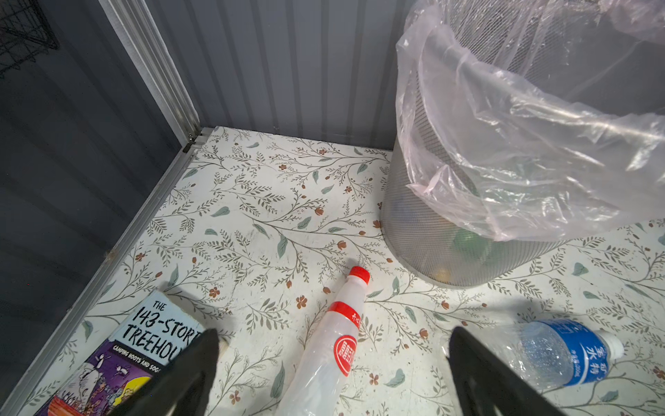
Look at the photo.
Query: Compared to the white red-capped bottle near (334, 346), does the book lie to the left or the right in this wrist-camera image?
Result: left
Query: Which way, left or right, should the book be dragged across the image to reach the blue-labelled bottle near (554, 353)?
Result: right
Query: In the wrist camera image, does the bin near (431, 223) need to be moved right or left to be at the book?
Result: left
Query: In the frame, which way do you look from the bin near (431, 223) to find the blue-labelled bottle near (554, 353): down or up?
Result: down
